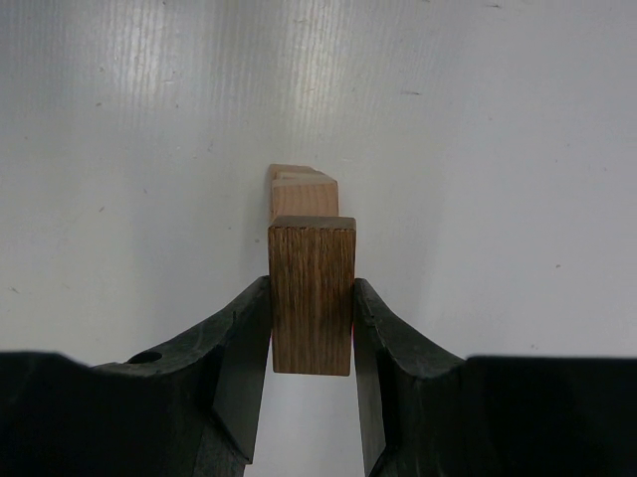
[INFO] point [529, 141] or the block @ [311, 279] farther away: Point [529, 141]
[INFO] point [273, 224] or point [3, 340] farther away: Point [3, 340]
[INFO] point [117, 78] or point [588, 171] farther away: Point [588, 171]
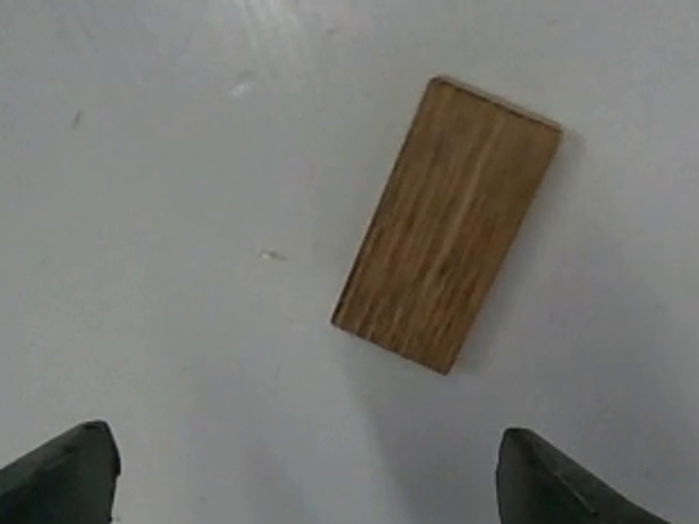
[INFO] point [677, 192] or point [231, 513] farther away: Point [231, 513]
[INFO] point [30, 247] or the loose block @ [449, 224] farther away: Point [30, 247]
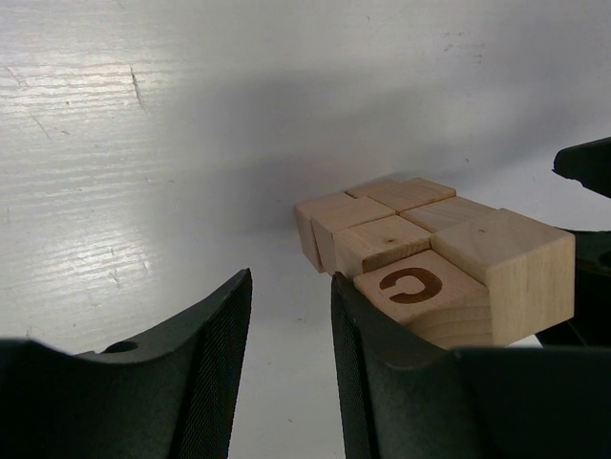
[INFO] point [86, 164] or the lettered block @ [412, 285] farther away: Point [86, 164]
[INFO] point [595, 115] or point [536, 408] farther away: Point [595, 115]
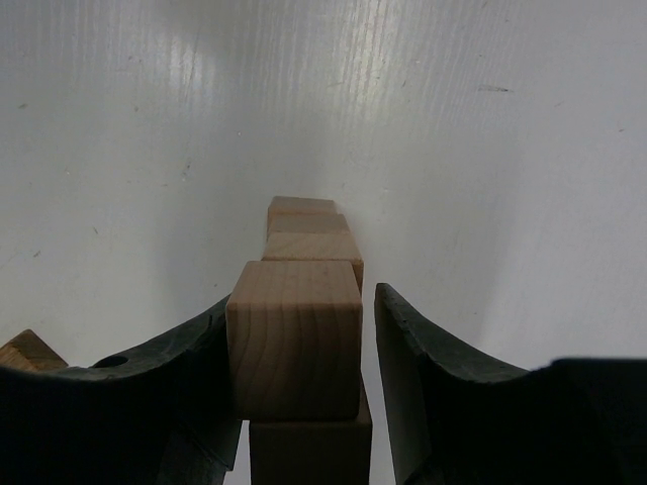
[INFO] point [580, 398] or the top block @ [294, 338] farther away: The top block @ [294, 338]
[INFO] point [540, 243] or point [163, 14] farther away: Point [540, 243]
